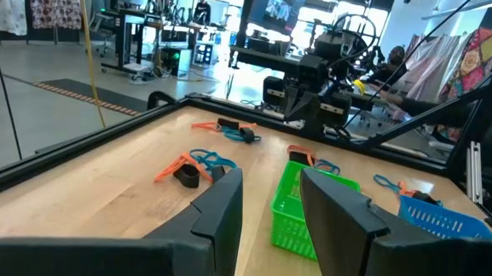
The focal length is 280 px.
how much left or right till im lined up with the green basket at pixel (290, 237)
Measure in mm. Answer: 41 mm to the right
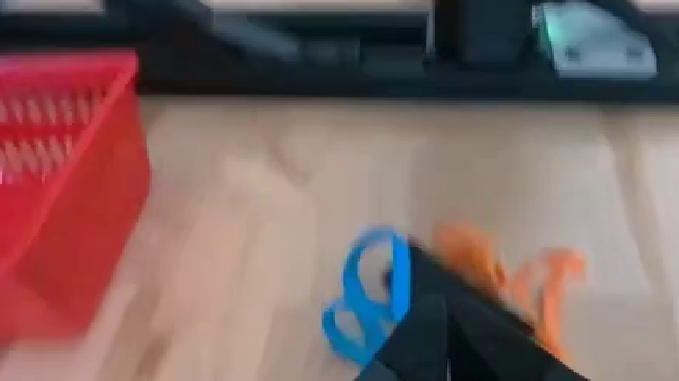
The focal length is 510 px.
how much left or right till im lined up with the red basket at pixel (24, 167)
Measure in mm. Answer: 189 mm to the left
